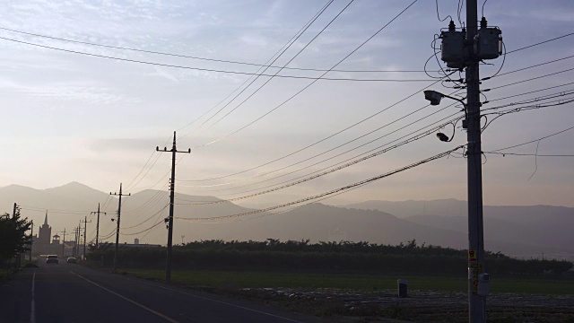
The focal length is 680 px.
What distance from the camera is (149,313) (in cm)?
2680

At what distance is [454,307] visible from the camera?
3566 cm

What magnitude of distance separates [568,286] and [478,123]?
64.7 metres

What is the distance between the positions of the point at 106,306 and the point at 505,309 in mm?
19379

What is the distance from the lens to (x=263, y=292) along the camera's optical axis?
154ft

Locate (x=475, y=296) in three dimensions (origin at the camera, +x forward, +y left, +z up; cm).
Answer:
(2125, -586, -419)

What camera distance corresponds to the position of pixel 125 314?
26.2 m

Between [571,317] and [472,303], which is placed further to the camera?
[571,317]

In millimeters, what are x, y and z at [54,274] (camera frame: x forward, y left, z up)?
(71312, 24234, -11814)

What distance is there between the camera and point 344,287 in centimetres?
6197

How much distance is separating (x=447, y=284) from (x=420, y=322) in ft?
165

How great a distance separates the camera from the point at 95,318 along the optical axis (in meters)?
24.5

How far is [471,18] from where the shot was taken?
75.1ft

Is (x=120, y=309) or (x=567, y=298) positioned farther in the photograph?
(x=567, y=298)

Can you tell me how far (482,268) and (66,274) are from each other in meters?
59.2

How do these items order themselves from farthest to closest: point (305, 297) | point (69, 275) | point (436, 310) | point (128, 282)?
point (69, 275)
point (128, 282)
point (305, 297)
point (436, 310)

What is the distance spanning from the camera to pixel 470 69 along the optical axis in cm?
2261

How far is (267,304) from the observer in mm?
37094

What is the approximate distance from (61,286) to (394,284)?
36796 mm

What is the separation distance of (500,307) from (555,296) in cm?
1874

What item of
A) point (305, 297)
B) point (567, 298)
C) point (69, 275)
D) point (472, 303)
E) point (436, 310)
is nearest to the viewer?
point (472, 303)

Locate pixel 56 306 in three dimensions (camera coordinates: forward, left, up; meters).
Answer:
(29.97, 10.11, -6.34)

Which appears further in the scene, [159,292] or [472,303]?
[159,292]
